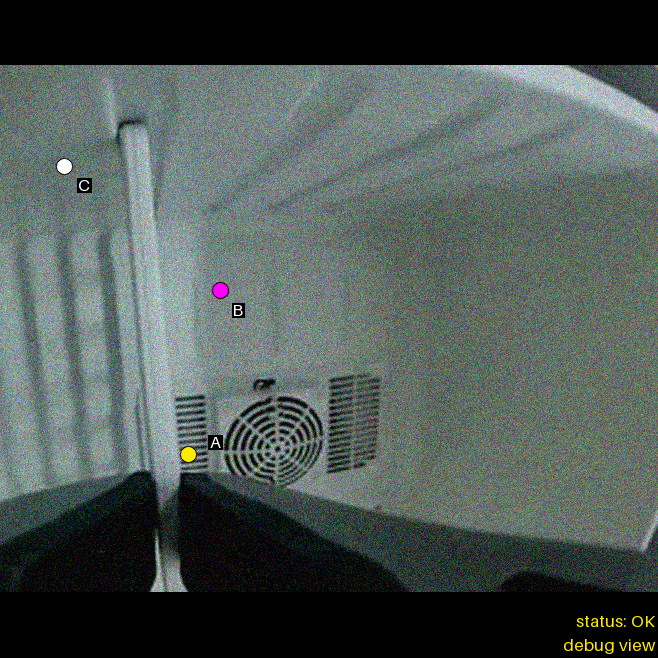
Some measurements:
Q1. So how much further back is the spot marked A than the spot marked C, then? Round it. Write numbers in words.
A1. eighteen centimetres

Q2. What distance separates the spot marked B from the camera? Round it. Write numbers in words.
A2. twenty-five centimetres

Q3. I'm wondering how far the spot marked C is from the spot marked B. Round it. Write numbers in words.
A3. seventeen centimetres

